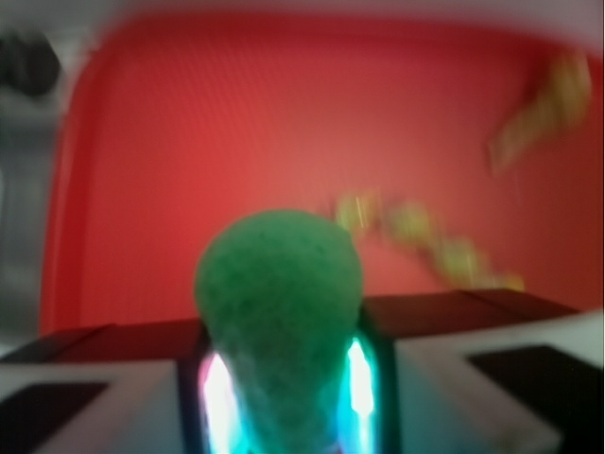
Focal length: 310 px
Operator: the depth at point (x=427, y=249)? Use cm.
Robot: 17.0 centimetres
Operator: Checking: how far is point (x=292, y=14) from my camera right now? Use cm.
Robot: 18.4 centimetres
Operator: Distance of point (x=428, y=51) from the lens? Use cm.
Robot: 17.8 centimetres
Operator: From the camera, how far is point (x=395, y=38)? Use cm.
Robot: 17.9 centimetres
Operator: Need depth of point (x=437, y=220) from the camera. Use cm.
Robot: 17.2 centimetres
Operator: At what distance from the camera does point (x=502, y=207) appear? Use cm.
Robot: 16.9 centimetres
